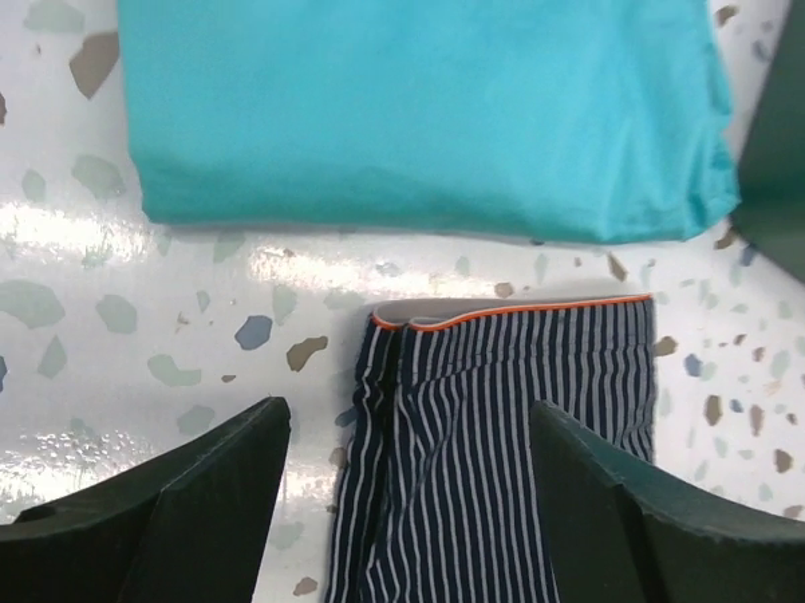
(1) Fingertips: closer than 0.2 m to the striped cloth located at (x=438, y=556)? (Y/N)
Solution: Y.
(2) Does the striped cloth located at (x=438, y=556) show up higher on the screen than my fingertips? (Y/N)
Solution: N.
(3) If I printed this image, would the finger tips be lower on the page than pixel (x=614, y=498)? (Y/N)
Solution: N.
